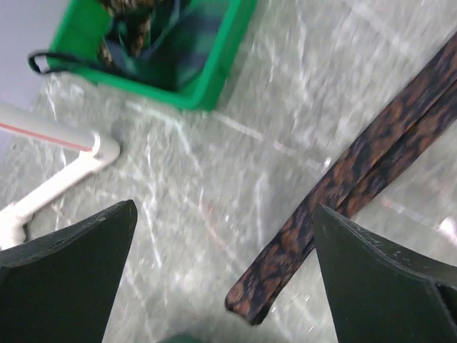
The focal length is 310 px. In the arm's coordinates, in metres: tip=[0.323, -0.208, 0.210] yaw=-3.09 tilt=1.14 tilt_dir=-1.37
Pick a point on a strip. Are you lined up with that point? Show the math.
Strip: pixel (378, 156)
Where the gripper would land if lowered straight down: (285, 228)
Error right in the image ~ 0.095 m
Error up in the image ~ 0.069 m
Image right, in the arm's axes = (cos(yaw), sin(yaw)) = (cos(-3.09), sin(-3.09)) = (-0.999, -0.052)
Image up, in the arm's axes = (-sin(yaw), cos(yaw)) = (0.052, -0.999)
Move = error right * image right + error up * image up = 0.095 * (-0.999, -0.052) + 0.069 * (0.052, -0.999) = (-0.091, -0.074) m
Goal = tip + move = (0.323, -0.208) + (-0.091, -0.074) = (0.232, -0.282) m
Length of the move = sqrt((-0.091)**2 + (-0.074)**2) = 0.117 m
Lined up (within 0.02 m)? 0.117 >= 0.02, so no
